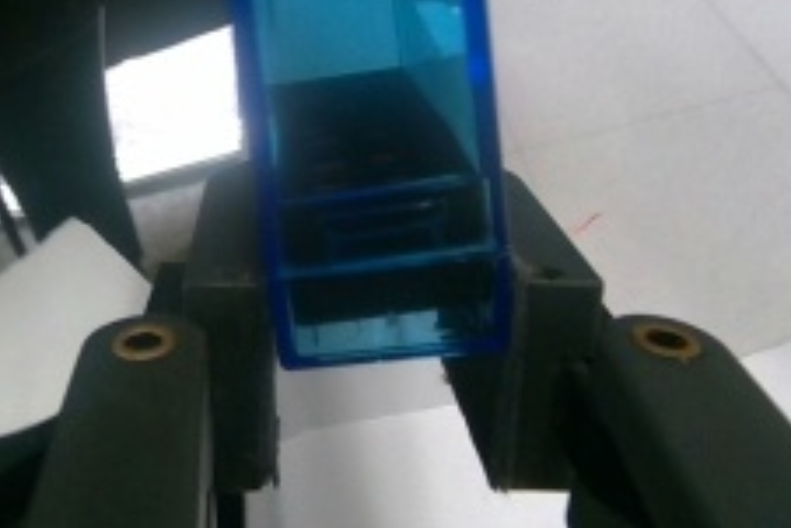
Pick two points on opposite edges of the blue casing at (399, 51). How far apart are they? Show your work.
Actual span ≈ 2.6 cm
Edges: (238, 66), (489, 43)
Apparent span = sqrt((489 - 238)^2 + (66 - 43)^2) = 252 px
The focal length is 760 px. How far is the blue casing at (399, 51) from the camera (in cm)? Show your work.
Depth = focal length * actual span / apparent span = 760 * 2.6 / 252 = 7.8 cm
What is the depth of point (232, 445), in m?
0.08
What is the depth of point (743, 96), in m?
0.26
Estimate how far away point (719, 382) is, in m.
0.07
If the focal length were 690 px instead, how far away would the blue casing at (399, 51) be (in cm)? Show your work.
Depth = focal length * actual span / apparent span = 690 * 2.6 / 252 = 7.1 cm
